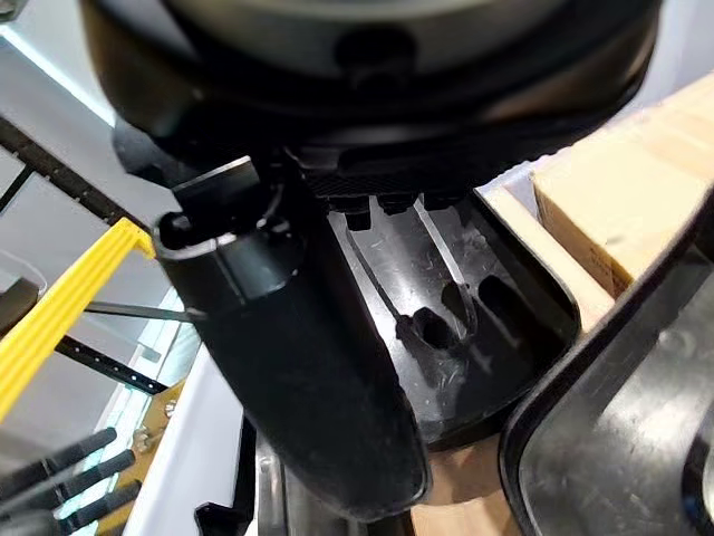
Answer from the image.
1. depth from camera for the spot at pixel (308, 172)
about 6.6 cm
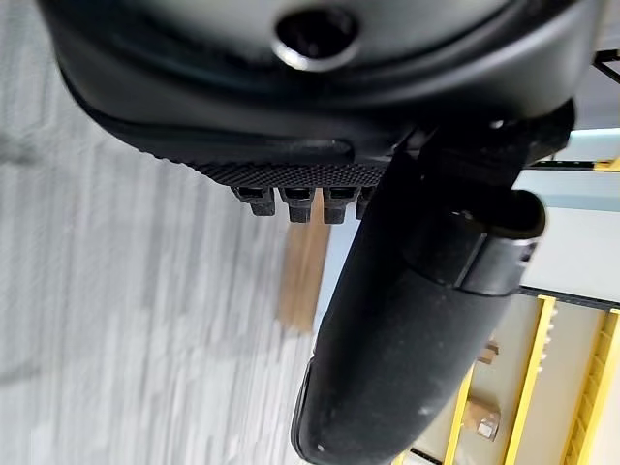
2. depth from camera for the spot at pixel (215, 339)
about 85.0 cm
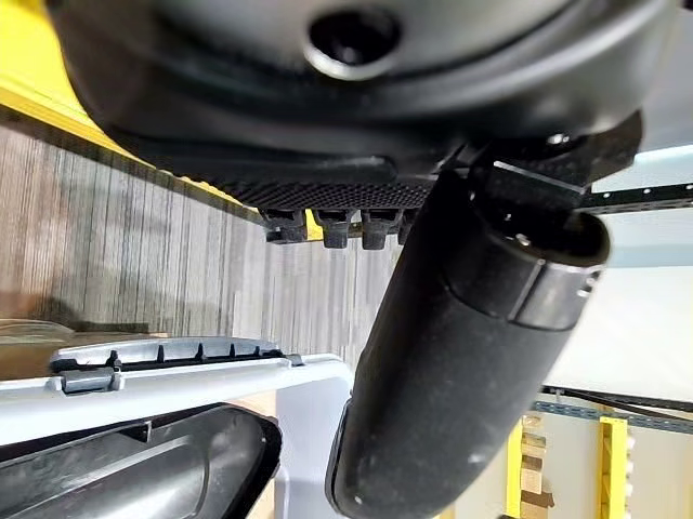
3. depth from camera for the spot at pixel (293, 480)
about 39.7 cm
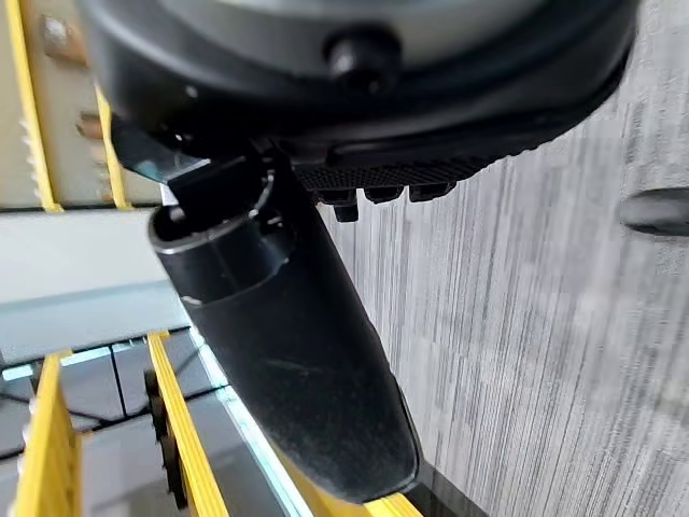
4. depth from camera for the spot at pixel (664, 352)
about 45.8 cm
